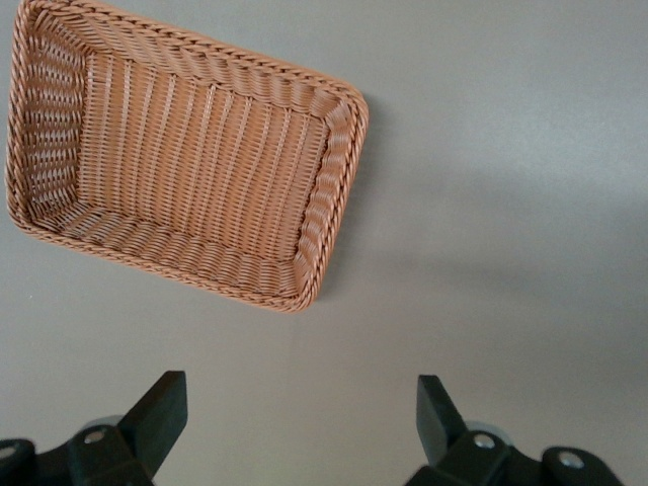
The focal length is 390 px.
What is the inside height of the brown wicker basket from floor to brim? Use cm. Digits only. 5.6
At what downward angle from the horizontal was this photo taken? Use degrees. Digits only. 75
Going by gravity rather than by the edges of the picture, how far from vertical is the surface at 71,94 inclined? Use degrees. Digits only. 31
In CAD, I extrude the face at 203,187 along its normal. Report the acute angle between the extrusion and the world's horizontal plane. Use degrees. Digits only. 89
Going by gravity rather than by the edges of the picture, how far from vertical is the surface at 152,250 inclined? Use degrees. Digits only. 25
